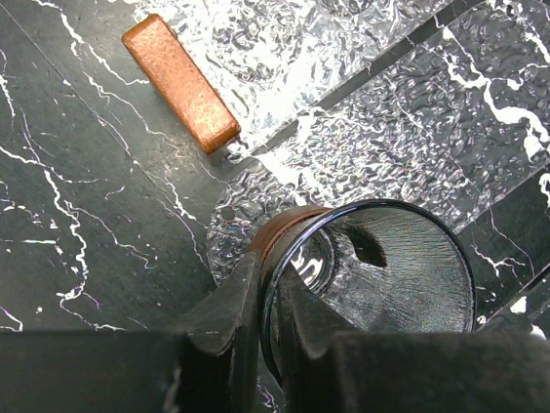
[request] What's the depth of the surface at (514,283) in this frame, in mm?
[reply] Its depth is about 269 millimetres.
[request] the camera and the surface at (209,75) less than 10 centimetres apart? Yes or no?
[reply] no
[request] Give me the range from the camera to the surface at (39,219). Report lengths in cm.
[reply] The camera is 22.2 centimetres from the surface at (39,219).
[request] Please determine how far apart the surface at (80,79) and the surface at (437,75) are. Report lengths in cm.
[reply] roughly 22.2 centimetres
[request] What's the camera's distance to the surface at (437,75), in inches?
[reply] The depth is 9.9 inches.
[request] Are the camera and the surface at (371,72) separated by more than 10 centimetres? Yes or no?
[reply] yes
